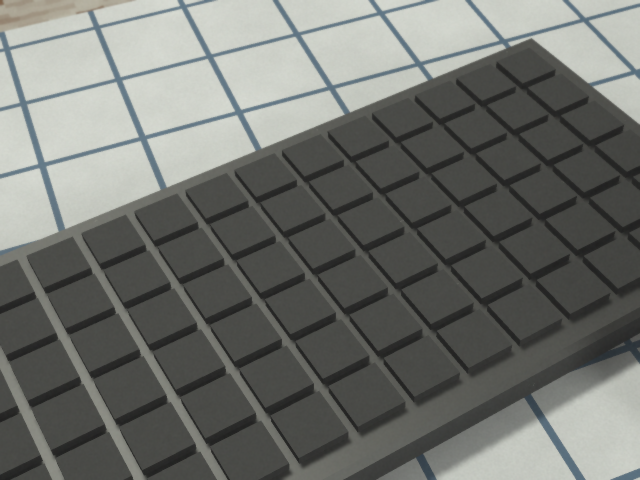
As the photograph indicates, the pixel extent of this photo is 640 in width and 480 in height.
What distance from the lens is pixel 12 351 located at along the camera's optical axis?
1.006ft

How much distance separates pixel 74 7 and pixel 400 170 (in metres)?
1.884

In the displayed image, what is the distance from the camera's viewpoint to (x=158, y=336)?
0.309m

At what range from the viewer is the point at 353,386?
0.295 m

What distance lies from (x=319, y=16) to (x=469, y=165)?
12.7 cm

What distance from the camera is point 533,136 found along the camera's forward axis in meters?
0.366

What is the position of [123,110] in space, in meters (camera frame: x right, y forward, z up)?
(-0.078, 0.408, 0.051)

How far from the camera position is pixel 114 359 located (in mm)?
304

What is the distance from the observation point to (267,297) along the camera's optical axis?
322 mm

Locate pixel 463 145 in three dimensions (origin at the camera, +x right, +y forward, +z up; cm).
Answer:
(5.1, 36.6, 3.4)

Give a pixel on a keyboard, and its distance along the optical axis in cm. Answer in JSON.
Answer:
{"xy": [332, 289], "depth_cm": 32.0}

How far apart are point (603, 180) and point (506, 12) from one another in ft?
0.411

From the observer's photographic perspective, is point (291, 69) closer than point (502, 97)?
No

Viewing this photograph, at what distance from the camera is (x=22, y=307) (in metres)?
0.318

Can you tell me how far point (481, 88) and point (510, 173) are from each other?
4.7 centimetres

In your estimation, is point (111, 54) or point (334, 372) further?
point (111, 54)

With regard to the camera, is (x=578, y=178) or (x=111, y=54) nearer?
(x=578, y=178)

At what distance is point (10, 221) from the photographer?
0.367m
